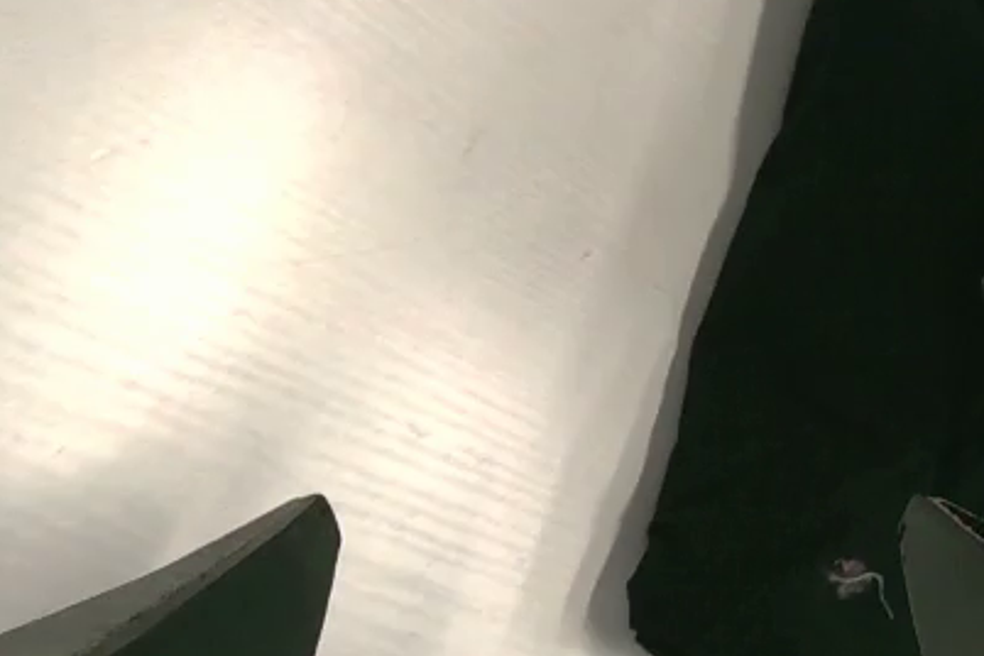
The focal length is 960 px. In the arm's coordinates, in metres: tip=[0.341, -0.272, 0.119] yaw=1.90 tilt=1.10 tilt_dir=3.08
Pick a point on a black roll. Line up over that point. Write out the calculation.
Black roll: pixel (892, 297)
Where the gripper would land: (371, 508)
Offset right in the picture ≈ 0.139 m
Offset up in the picture ≈ 0.060 m
Picture right, in the arm's axes = (cos(yaw), sin(yaw)) = (cos(1.90), sin(1.90)) = (-0.323, 0.946)
Picture up, in the arm's axes = (-sin(yaw), cos(yaw)) = (-0.946, -0.323)
Move = offset right * picture right + offset up * picture up = 0.139 * (-0.323, 0.946) + 0.060 * (-0.946, -0.323) = (-0.102, 0.112) m
Goal = tip + move = (0.341, -0.272) + (-0.102, 0.112) = (0.239, -0.160) m
Length of the move = sqrt((-0.102)^2 + 0.112^2) = 0.151 m
Lined up before the move (within 0.02 m)? 0.151 >= 0.02, so no
